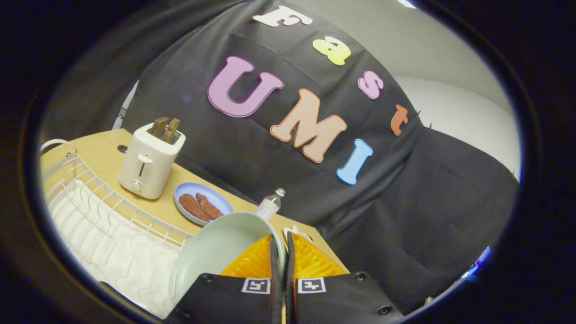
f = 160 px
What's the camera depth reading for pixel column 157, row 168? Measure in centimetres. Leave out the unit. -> 30.9
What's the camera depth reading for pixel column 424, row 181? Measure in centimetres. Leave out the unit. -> 93.0
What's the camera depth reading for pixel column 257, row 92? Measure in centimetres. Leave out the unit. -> 71.0
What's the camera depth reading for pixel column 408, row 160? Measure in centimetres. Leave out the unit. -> 113.2
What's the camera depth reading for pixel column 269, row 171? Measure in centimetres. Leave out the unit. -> 81.9
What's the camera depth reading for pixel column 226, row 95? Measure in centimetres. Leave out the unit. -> 67.0
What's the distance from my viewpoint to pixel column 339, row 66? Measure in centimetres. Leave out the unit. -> 79.8
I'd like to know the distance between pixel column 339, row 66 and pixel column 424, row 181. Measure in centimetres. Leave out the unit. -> 111.3
